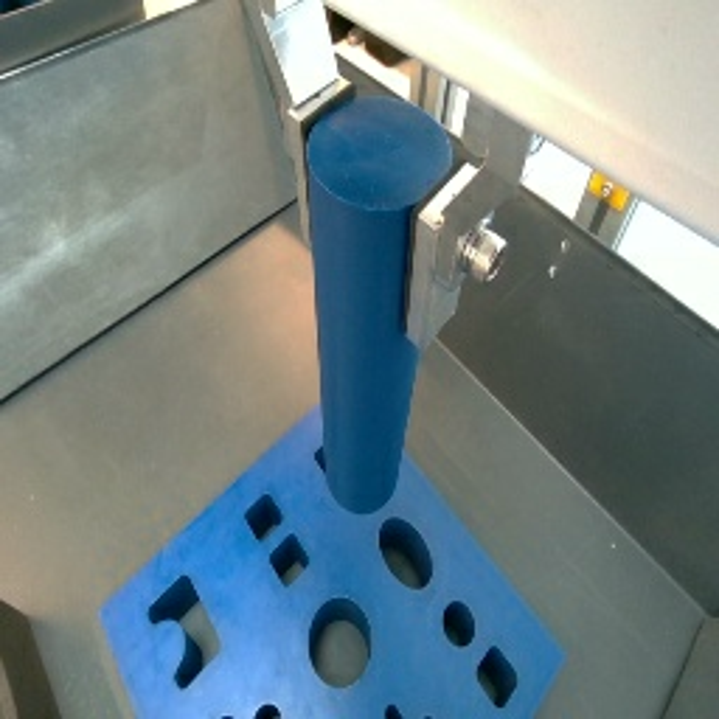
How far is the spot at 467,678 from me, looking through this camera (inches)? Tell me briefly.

It's roughly 11.2 inches from the lens.

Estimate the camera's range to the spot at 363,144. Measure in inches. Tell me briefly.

The camera is 4.7 inches from the spot at 363,144.

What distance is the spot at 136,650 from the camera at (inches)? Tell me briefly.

Close to 11.3 inches.

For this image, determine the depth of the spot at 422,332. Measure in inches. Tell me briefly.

Looks like 5.1 inches.

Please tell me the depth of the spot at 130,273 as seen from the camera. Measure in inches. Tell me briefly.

Its depth is about 18.9 inches.

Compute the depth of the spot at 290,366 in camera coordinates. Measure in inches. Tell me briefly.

Around 18.0 inches.

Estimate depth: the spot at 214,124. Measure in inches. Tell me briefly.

The depth is 20.4 inches.

